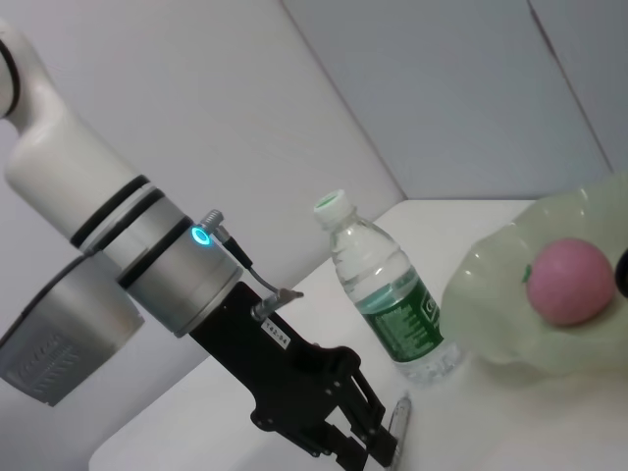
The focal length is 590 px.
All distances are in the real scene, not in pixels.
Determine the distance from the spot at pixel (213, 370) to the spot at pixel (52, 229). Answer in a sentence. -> Taking depth into account, the spot at pixel (213, 370) and the spot at pixel (52, 229) are 29.0 cm apart.
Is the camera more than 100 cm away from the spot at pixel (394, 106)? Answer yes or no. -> No
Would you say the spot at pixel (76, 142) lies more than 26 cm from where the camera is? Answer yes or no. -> Yes
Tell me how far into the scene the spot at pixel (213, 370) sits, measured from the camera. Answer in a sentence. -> The z-distance from the camera to the spot at pixel (213, 370) is 81.1 cm.
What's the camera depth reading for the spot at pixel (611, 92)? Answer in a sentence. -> The depth at the spot at pixel (611, 92) is 51.6 cm.
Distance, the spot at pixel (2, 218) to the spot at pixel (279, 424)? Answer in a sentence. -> The distance from the spot at pixel (2, 218) to the spot at pixel (279, 424) is 57.6 cm.
